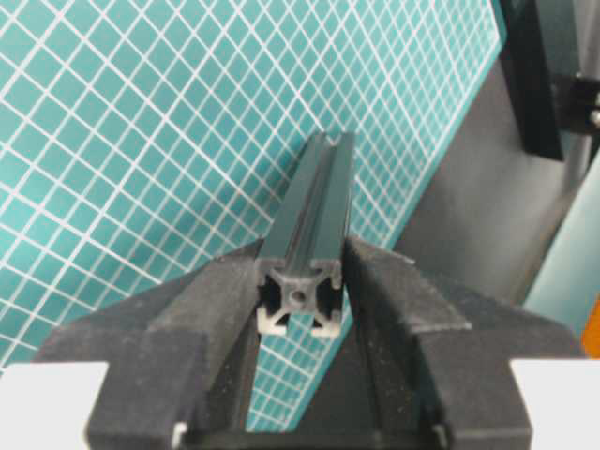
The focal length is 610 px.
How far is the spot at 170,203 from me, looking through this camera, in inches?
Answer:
8.2
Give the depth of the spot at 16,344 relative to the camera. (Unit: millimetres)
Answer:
183
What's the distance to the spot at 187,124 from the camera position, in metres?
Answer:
0.202
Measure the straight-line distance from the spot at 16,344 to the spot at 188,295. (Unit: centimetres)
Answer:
10.6
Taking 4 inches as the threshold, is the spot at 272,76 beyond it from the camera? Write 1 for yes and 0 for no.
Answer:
1
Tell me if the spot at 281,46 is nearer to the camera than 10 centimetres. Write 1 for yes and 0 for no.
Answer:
0
